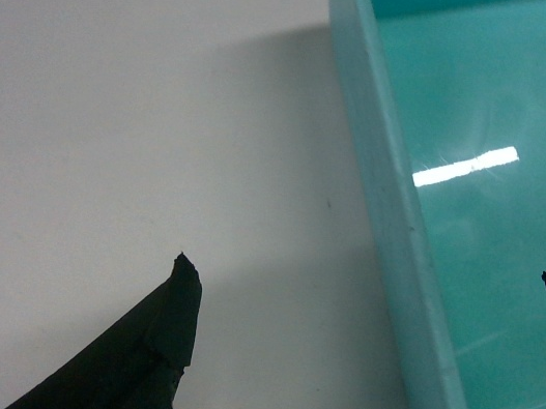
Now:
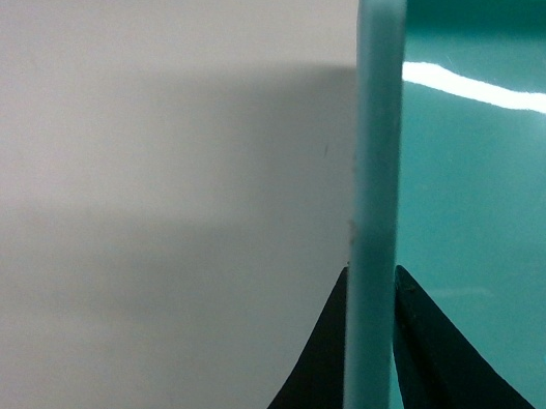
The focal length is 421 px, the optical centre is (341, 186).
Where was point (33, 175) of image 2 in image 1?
[36, 330]
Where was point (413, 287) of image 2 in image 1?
on the gripper
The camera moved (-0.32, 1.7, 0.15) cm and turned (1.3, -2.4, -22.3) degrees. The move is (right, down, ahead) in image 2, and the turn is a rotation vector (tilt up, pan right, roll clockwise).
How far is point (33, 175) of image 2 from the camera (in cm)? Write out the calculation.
Same point in image 1: (36, 330)
Lens distortion: small
Without the rotation = (36, 330) rotated by (-1.3, 2.4, 22.3) degrees = (28, 216)
Disparity in y = 216 - 175 = 41 px
Pixels from centre = 216 - 186 = 30 px
Depth = (focal length * move down - pixels from centre * move ahead) / disparity = (421 * 1.7 - 30 * 0.15) / 41 = (715.7 - 4.5) / 41 = 711.2 / 41 = 17.3 cm
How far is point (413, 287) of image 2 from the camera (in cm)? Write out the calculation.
Same point in image 1: it moves with the camera, so can't triangulate
Depth ≈ 8.9 cm
